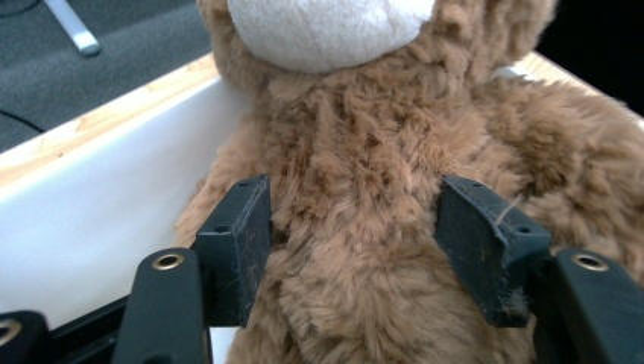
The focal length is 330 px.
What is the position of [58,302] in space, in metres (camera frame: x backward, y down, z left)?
(-0.158, 0.058, 0.128)

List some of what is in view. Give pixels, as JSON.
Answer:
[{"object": "furry torso", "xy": [357, 302]}]

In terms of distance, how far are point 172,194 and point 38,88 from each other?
4.177ft

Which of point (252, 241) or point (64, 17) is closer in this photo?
point (252, 241)

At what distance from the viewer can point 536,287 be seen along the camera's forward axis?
0.068 m

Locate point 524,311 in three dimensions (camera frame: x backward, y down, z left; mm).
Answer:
(-73, 29, -45)

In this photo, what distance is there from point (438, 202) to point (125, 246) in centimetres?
16.5

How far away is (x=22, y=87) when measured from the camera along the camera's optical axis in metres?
1.070

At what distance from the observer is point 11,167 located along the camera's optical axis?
28.0 cm

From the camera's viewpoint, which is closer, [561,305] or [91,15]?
[561,305]

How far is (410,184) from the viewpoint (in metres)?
0.097

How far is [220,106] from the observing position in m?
0.163

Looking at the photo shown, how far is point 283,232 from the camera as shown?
103 millimetres

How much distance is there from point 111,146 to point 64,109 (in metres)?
1.191

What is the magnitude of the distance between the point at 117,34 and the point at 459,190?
4.932 ft

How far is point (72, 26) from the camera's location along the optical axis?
46.34 inches

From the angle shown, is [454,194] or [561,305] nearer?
[561,305]

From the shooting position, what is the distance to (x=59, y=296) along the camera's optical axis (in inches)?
6.23
